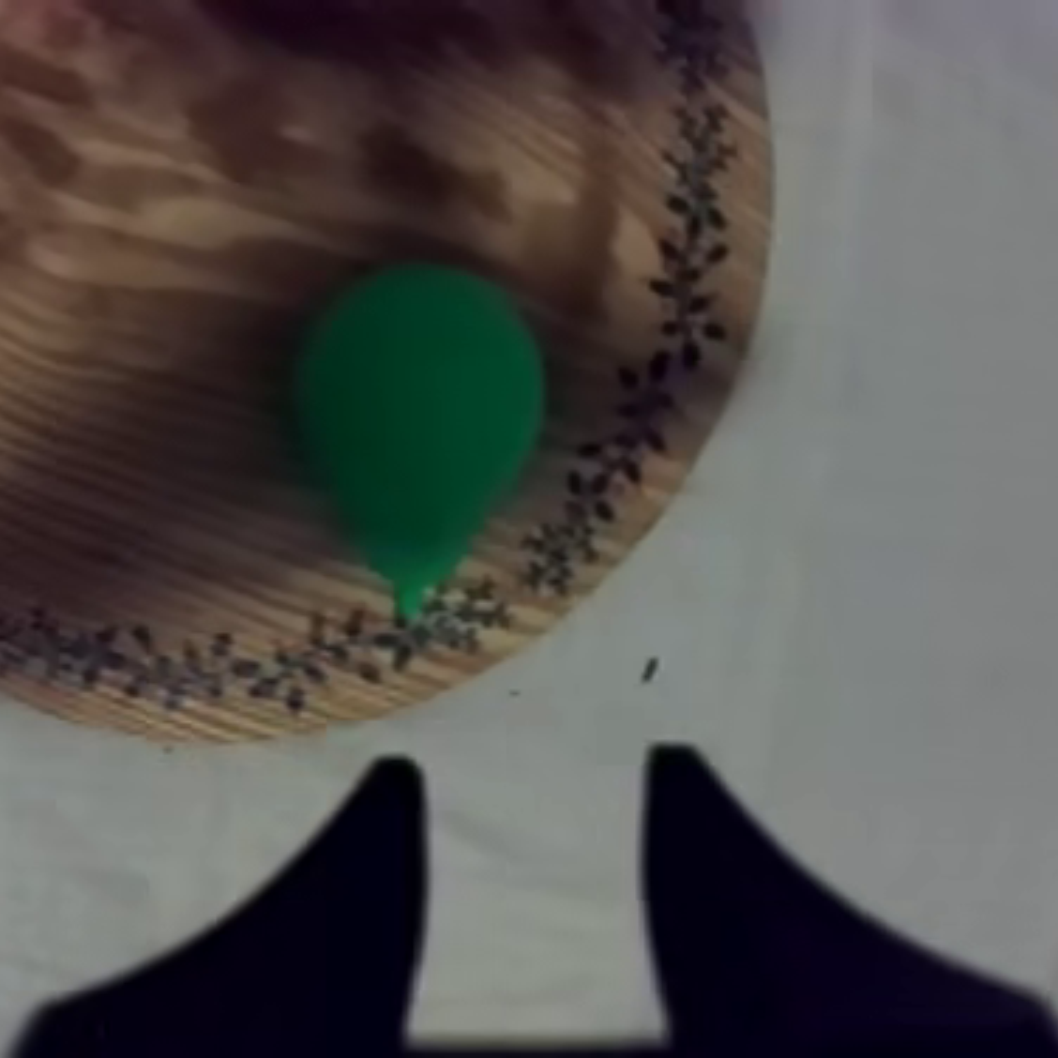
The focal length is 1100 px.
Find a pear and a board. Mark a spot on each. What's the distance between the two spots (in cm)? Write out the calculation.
Pear: pixel (417, 412), depth ≈ 24.4 cm
Board: pixel (32, 341), depth ≈ 25.7 cm
Gap across the image ≈ 10.9 cm
Depth gap = 25.7 − 24.4 = 1.3 cm
Distance = √(gap across the image² + depth gap²) = √(10.9² + 1.3²) = 11.0 cm
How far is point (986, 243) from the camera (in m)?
0.33
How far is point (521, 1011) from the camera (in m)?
0.36
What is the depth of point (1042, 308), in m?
0.34
